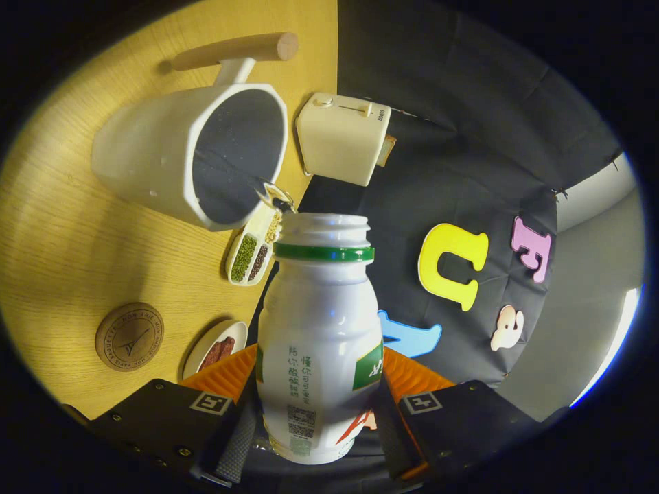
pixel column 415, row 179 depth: 69 cm.
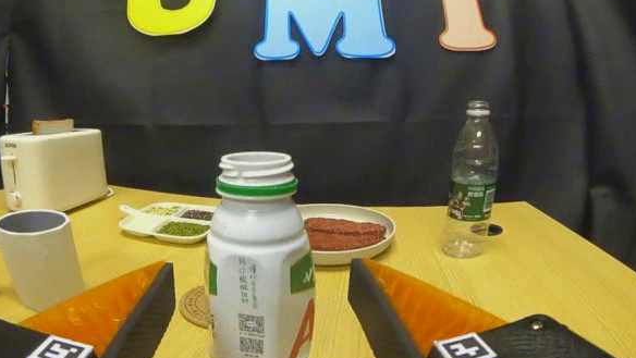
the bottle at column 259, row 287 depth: 15 cm.
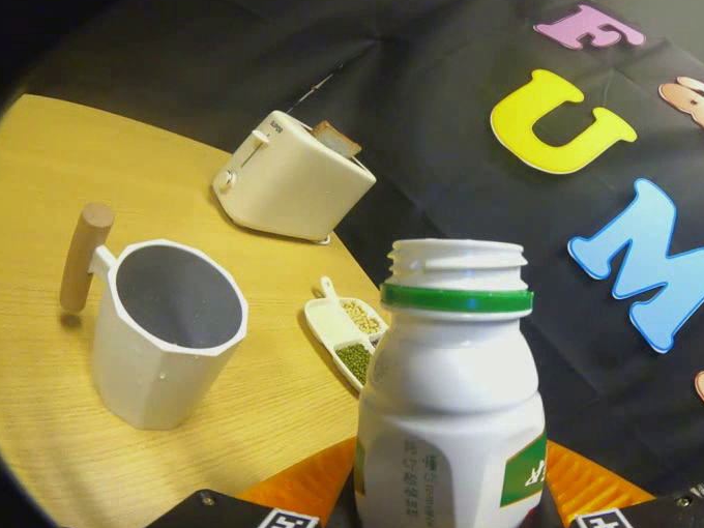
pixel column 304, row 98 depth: 89 cm.
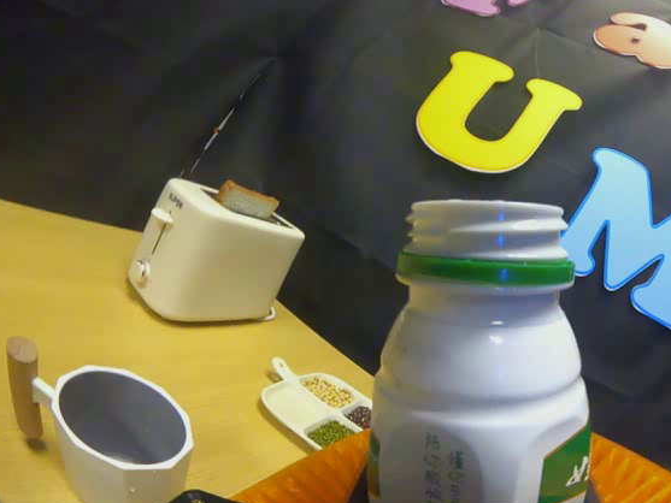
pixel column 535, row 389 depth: 7 cm.
